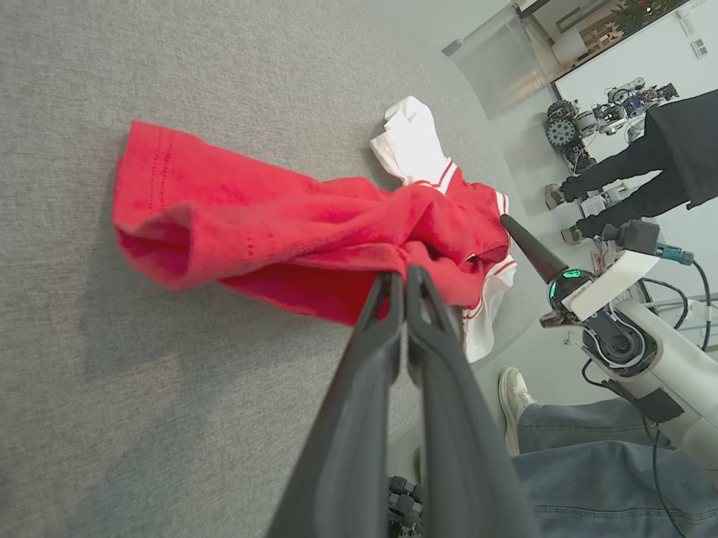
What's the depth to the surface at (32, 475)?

133 mm.

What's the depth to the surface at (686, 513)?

494 mm.

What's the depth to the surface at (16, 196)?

143 mm.

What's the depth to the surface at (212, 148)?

195 mm.

